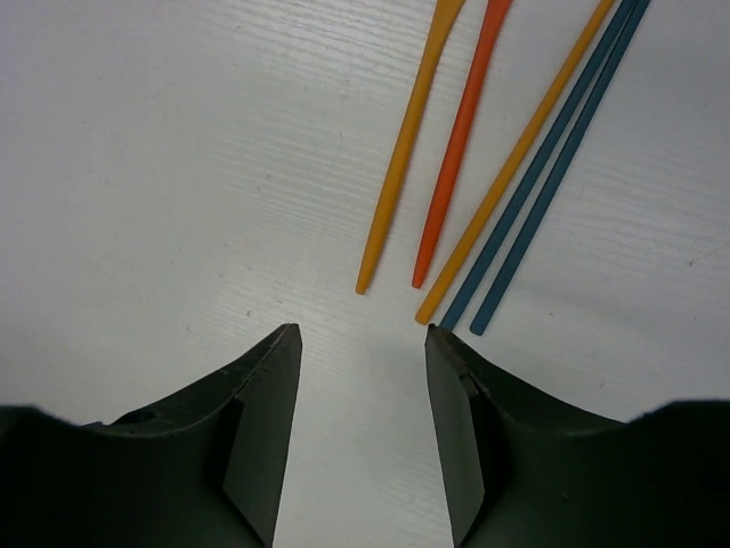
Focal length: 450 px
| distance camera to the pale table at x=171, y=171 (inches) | 9.3 |
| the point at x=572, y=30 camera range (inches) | 7.4 |
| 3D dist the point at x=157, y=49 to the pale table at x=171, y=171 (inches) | 2.4 |
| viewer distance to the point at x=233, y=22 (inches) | 8.4 |
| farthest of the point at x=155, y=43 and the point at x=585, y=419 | point at x=155, y=43 |
